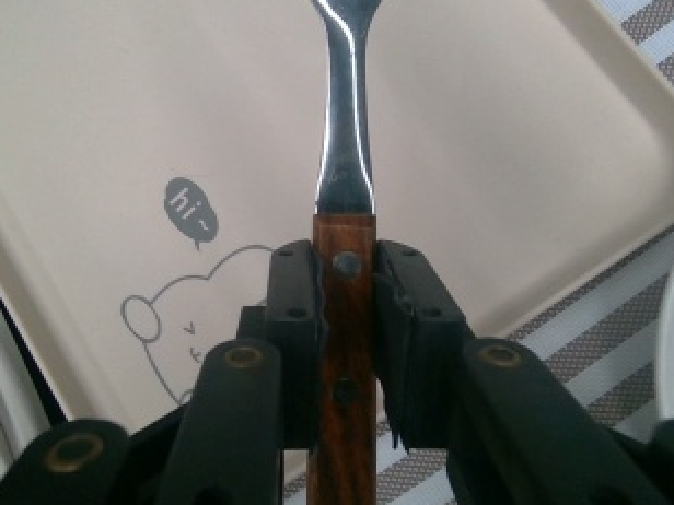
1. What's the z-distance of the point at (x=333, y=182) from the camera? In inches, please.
~3.6 inches
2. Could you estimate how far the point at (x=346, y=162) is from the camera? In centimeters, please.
~9.1 centimeters
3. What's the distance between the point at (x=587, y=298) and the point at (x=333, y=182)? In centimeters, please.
~14.8 centimeters
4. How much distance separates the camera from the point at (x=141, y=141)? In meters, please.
~0.207 meters
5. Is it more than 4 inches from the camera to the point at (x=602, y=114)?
yes
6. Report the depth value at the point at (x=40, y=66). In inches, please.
~8.4 inches
